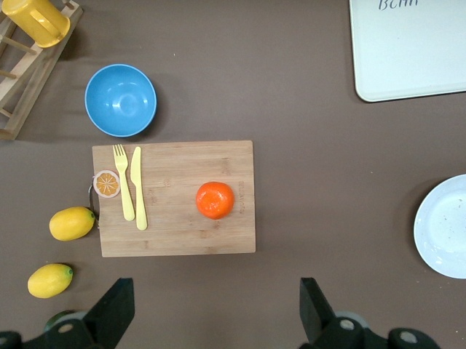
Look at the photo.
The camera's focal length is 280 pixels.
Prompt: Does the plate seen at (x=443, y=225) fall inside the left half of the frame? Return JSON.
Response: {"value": "no"}

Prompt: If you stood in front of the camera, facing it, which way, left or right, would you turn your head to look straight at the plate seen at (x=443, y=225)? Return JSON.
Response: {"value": "left"}

